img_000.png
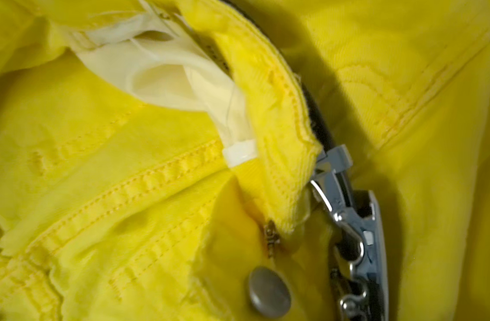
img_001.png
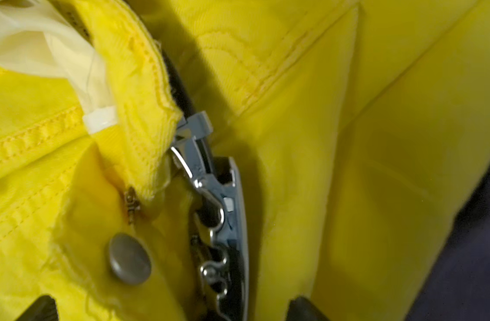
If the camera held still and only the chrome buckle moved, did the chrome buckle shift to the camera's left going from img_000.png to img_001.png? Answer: yes
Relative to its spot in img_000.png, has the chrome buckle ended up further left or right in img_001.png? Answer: left
